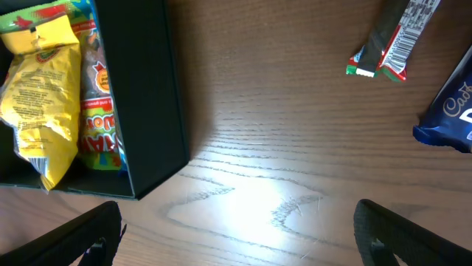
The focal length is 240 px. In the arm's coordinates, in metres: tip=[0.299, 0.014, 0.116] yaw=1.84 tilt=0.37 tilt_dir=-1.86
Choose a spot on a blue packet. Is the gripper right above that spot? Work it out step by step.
Blue packet: pixel (443, 129)
Where the gripper would land: (280, 138)
Error right in the image ≈ 0.111 m
Error up in the image ≈ 0.021 m
Image right, in the arm's axes = (cos(yaw), sin(yaw)) = (cos(1.84), sin(1.84)) = (-0.266, 0.964)
Image up, in the arm's axes = (-sin(yaw), cos(yaw)) = (-0.964, -0.266)
Move = error right × image right + error up × image up = 0.111 × (-0.266, 0.964) + 0.021 × (-0.964, -0.266) = (-0.050, 0.101) m
Target = tip + move = (0.299, 0.014) + (-0.050, 0.101) = (0.249, 0.115) m
Distance to move = √((-0.050)² + 0.101²) = 0.113 m
Lined up (within 0.02 m)? 0.113 ≥ 0.02, so no
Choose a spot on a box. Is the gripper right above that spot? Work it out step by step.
Box: pixel (133, 24)
Where the gripper would land: (280, 138)
Error right in the image ≈ -0.106 m
Error up in the image ≈ 0.093 m
Image right, in the arm's axes = (cos(yaw), sin(yaw)) = (cos(1.84), sin(1.84)) = (-0.266, 0.964)
Image up, in the arm's axes = (-sin(yaw), cos(yaw)) = (-0.964, -0.266)
Move = error right × image right + error up × image up = -0.106 × (-0.266, 0.964) + 0.093 × (-0.964, -0.266) = (-0.061, -0.127) m
Target = tip + move = (0.299, 0.014) + (-0.061, -0.127) = (0.238, -0.113) m
Distance to move = √((-0.061)² + (-0.127)²) = 0.141 m
Lined up (within 0.02 m)? 0.141 ≥ 0.02, so no
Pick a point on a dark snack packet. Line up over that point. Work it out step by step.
Dark snack packet: pixel (382, 55)
Where the gripper would land: (280, 138)
Error right in the image ≈ 0.068 m
Error up in the image ≈ 0.068 m
Image right, in the arm's axes = (cos(yaw), sin(yaw)) = (cos(1.84), sin(1.84)) = (-0.266, 0.964)
Image up, in the arm's axes = (-sin(yaw), cos(yaw)) = (-0.964, -0.266)
Move = error right × image right + error up × image up = 0.068 × (-0.266, 0.964) + 0.068 × (-0.964, -0.266) = (-0.084, 0.047) m
Target = tip + move = (0.299, 0.014) + (-0.084, 0.047) = (0.215, 0.061) m
Distance to move = √((-0.084)² + 0.047²) = 0.096 m
Lined up before the move (within 0.02 m)? 0.096 ≥ 0.02, so no
